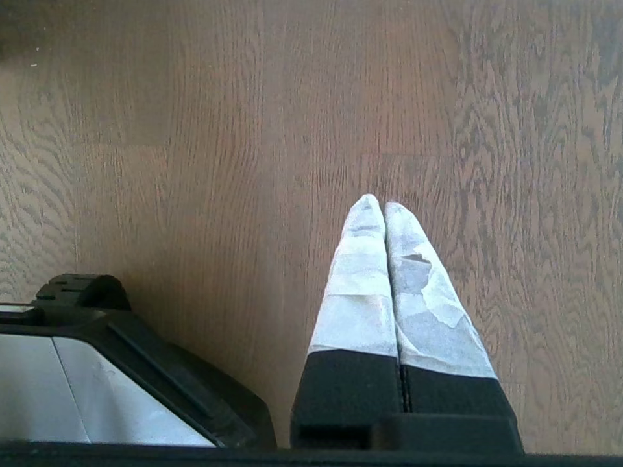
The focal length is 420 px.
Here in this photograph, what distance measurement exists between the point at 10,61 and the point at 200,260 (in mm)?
373

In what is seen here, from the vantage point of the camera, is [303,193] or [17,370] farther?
[303,193]

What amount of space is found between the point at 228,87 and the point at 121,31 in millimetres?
162

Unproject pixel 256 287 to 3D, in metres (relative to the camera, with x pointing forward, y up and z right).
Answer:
(0.607, -0.077, -0.078)

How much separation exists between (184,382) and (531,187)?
0.500m

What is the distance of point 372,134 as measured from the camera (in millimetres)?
573

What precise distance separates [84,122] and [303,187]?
31.7 centimetres

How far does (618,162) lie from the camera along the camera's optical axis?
551mm

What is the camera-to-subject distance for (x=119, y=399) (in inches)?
14.24

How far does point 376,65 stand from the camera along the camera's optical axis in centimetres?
56.2

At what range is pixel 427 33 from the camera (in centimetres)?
55.2

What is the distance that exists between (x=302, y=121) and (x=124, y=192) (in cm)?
27.0

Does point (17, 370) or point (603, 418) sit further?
point (603, 418)

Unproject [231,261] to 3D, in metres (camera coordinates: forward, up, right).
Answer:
(0.606, -0.040, -0.113)

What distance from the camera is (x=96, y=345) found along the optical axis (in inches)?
14.05

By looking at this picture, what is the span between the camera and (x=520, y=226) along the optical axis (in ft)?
1.871

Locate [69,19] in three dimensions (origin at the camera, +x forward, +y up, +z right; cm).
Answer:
(58.8, 29.0, -32.7)

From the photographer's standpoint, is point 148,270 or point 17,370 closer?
point 17,370

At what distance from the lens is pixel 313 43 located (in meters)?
0.566

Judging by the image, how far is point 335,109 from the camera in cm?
57.3

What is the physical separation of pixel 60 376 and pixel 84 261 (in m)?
0.298
